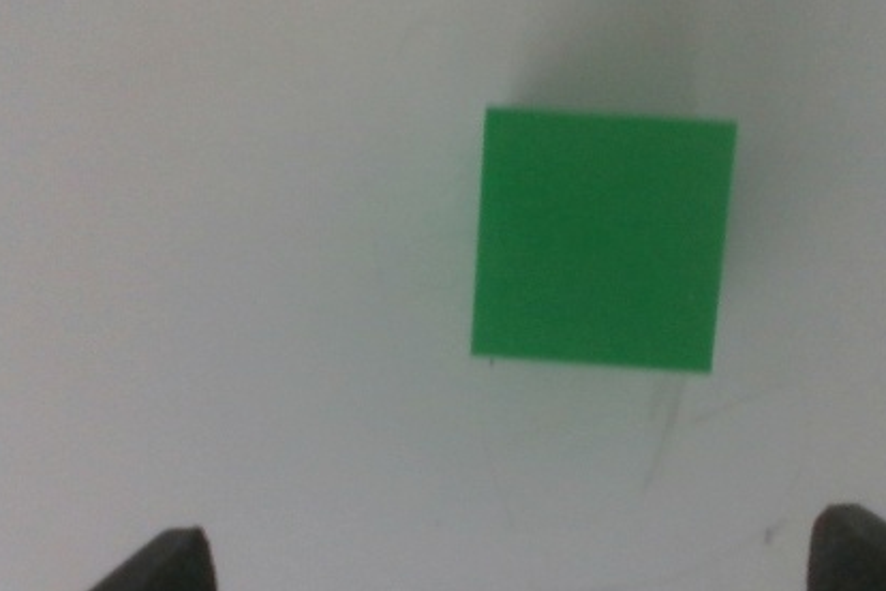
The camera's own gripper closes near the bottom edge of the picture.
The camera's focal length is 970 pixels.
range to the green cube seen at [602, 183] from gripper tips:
10.0 cm
